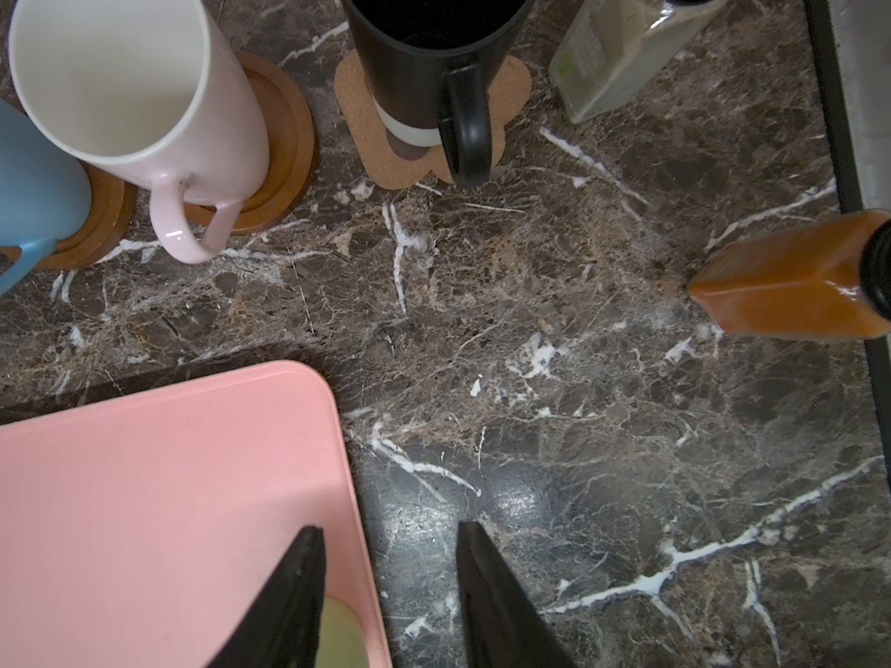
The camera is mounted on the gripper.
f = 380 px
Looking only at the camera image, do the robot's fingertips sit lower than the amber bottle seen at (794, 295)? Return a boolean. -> True
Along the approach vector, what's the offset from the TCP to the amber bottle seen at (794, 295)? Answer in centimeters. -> About 10.6 cm
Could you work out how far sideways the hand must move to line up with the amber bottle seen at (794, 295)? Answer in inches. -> 7.8 in to the right
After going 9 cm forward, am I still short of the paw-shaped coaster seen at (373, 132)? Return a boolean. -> True
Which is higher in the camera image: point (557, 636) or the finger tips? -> The finger tips
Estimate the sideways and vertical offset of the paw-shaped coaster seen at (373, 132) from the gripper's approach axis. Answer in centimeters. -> 0.9 cm to the left; 8.6 cm up
